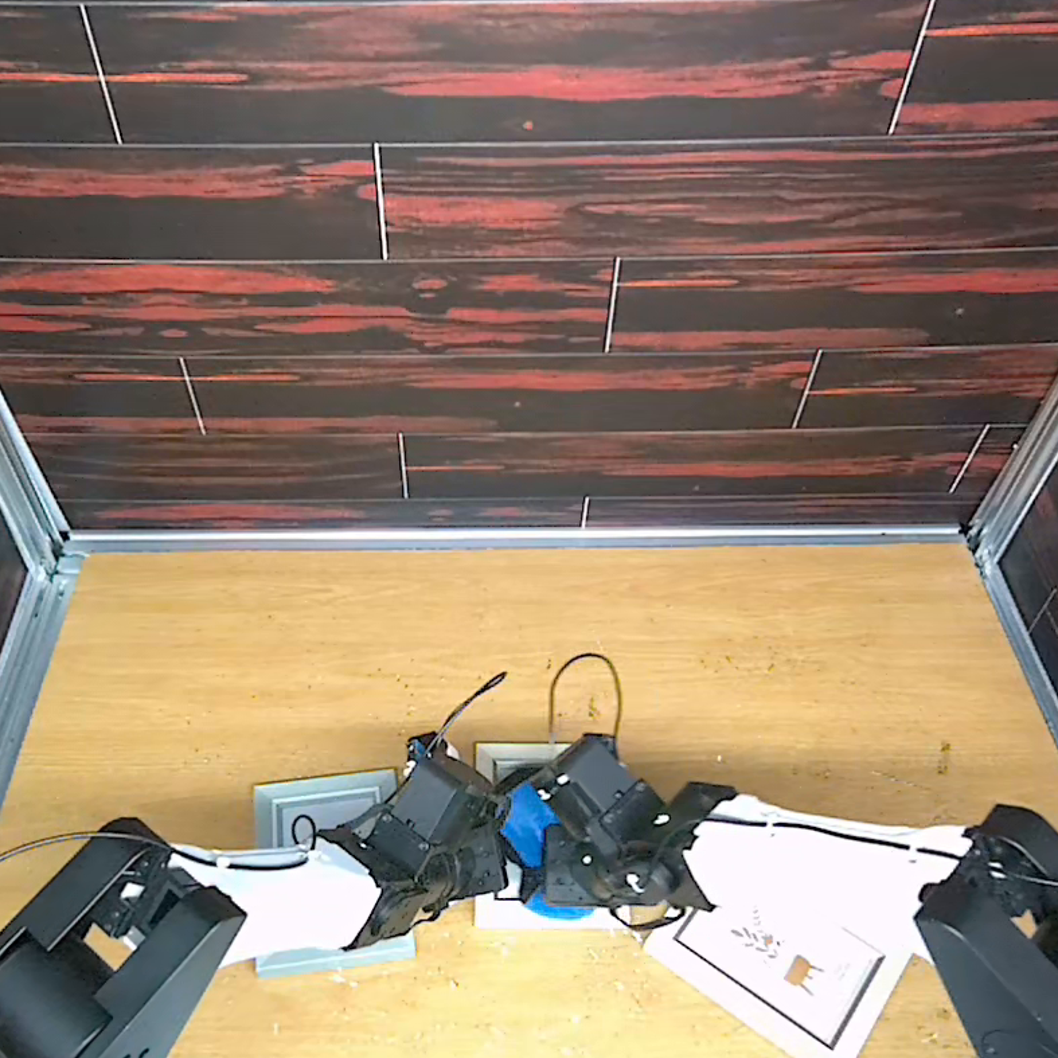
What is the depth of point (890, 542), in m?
1.244
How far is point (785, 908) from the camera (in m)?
0.595
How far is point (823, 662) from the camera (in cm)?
111.4
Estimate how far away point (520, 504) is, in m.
1.241
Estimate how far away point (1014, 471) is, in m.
1.156
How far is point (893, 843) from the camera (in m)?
0.540
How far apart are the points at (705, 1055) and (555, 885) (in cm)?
20.5
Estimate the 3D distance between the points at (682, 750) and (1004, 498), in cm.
52.8
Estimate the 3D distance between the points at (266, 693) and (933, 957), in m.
0.760
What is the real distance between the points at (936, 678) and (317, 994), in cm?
74.7
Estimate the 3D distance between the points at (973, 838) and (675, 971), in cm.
42.3
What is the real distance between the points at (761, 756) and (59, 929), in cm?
73.7
